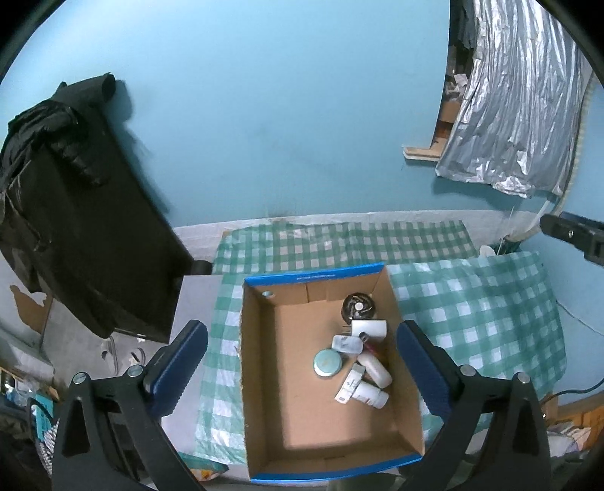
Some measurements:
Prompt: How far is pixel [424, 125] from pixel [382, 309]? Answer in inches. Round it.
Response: 25 inches

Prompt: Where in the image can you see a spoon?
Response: I don't see the spoon anywhere in the frame.

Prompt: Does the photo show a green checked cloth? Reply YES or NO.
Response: YES

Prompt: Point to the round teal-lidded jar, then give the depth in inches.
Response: [327, 363], 12 inches

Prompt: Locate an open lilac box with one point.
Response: The camera can't see the open lilac box from here.

